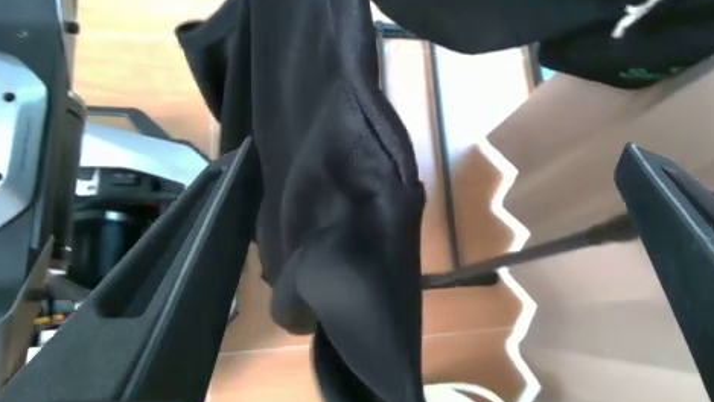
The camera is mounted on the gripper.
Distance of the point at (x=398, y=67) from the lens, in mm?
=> Roughly 1418 mm.
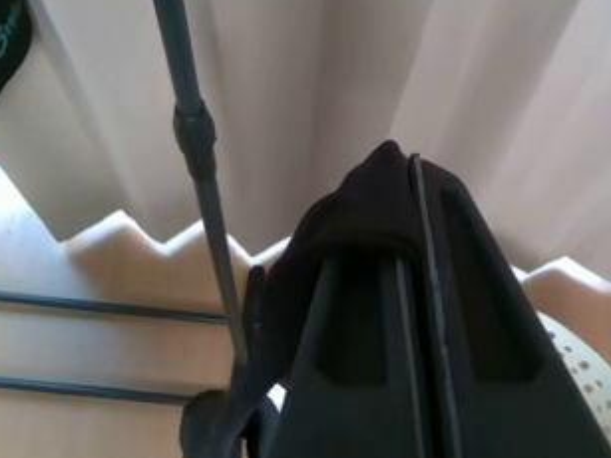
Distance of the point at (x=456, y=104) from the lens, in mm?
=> Roughly 882 mm.
